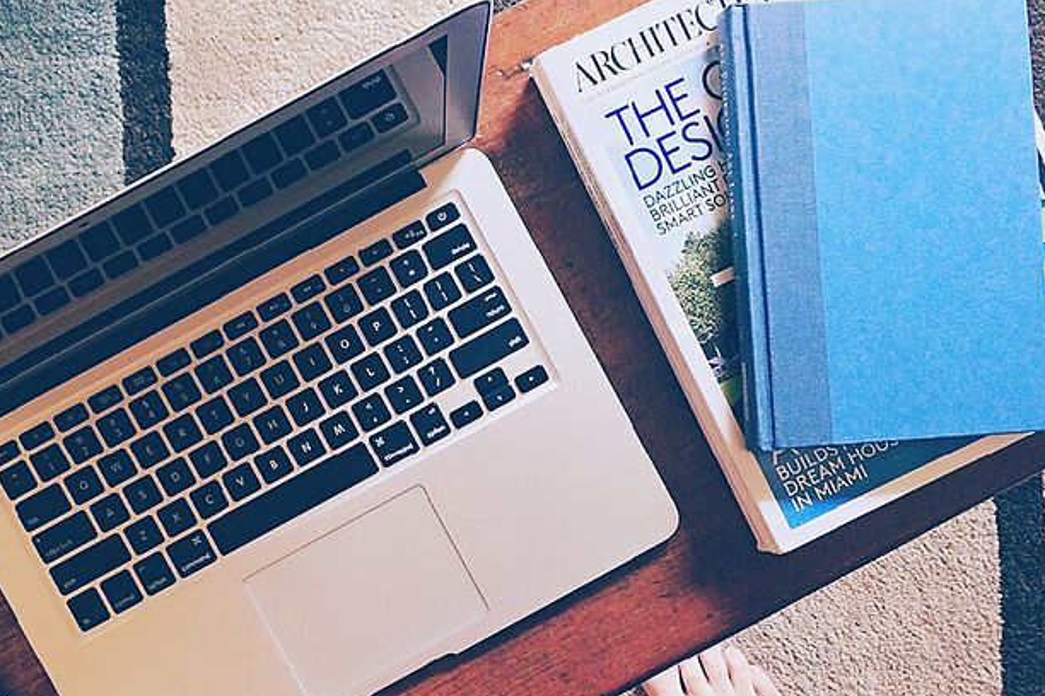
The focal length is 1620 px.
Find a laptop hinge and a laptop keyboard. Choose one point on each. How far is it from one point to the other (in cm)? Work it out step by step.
Laptop hinge: pixel (195, 289), depth ≈ 83.8 cm
Laptop keyboard: pixel (263, 418), depth ≈ 83.5 cm
Gap in the image plane ≈ 7.6 cm
Depth gap = 83.8 - 83.5 = 0.3 cm
Straight-line distance = √(gap in the image plane² + depth gap²) = √(7.6² + 0.3²) = 7.6 cm
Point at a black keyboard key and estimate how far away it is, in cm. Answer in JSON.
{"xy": [292, 498], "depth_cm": 83.5}
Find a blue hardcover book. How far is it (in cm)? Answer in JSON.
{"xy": [888, 217], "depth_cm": 82.7}
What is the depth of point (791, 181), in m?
0.826
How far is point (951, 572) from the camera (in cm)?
124.9
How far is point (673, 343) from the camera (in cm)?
84.2
